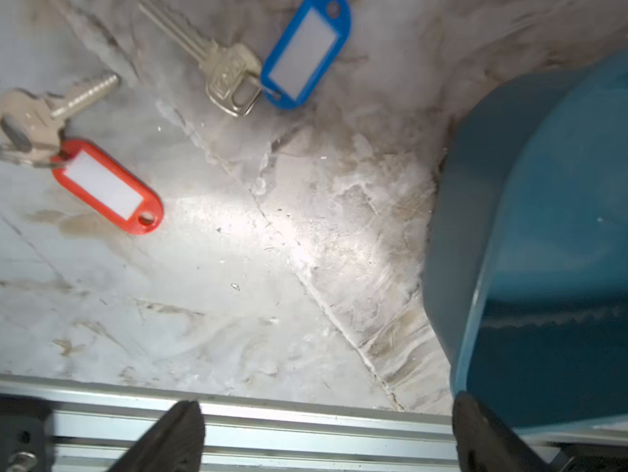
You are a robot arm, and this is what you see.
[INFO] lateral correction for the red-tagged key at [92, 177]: left
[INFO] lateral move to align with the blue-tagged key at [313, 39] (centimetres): left by 0.7
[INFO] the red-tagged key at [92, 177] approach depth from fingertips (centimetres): 7.7
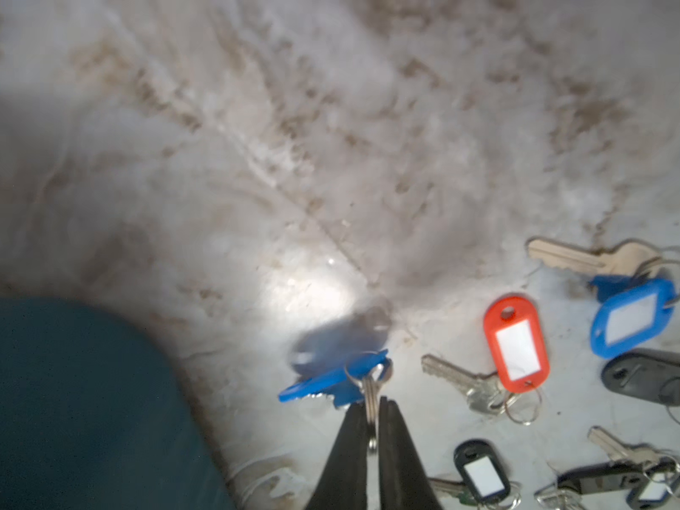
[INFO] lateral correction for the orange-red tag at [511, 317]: right
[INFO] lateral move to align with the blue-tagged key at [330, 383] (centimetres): left by 1.9
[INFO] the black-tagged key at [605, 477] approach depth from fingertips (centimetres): 3.1
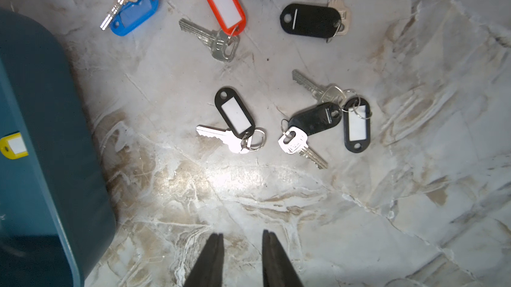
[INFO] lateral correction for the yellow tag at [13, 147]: left
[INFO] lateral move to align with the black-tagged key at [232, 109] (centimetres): left by 1.1
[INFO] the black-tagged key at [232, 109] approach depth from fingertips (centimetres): 10.9
